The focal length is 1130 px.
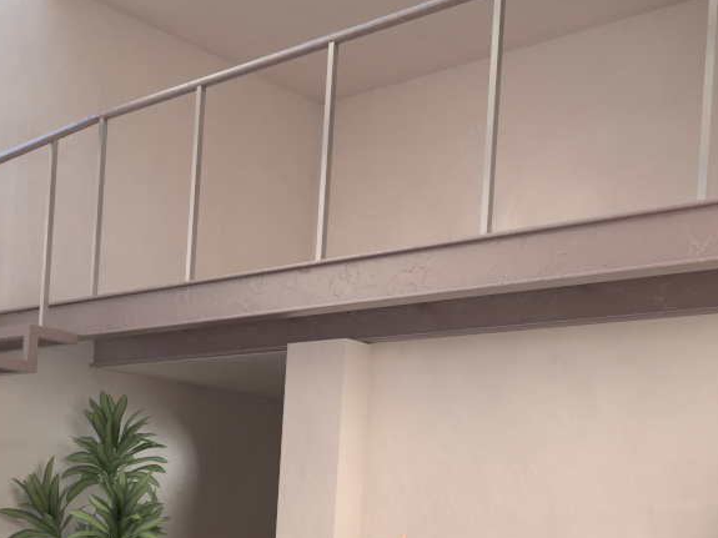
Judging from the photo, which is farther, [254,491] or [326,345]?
[254,491]

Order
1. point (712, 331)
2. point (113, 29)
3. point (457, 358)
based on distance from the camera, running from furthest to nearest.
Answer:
point (113, 29) > point (457, 358) > point (712, 331)

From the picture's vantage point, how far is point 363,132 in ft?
28.1

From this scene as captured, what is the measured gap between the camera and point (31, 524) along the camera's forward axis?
6.66 m

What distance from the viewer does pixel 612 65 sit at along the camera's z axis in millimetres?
7235

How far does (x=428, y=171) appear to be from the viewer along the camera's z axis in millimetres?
8070

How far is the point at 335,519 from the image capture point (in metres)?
5.28

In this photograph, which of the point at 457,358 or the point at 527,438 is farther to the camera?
the point at 457,358

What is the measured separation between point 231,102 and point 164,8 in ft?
2.95

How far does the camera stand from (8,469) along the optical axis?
6601mm

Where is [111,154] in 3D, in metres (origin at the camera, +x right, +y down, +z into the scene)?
(-1.54, -0.68, 7.47)

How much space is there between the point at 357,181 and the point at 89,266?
2184 mm

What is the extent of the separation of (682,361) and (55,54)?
4.46 meters

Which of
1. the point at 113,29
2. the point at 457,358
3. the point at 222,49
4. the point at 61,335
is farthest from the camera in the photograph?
the point at 222,49

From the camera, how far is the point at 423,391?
5.32 m

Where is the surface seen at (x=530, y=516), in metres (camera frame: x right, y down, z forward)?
(0.74, 1.05, 4.77)

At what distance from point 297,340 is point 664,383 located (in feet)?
6.93

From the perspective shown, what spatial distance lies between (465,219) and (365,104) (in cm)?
136

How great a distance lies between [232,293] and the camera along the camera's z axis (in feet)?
17.3

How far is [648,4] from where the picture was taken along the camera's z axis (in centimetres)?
706

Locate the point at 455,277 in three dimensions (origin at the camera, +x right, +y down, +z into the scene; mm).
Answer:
(367, 38, 4415)

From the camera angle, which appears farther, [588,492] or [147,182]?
[147,182]

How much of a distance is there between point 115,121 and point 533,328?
361 cm
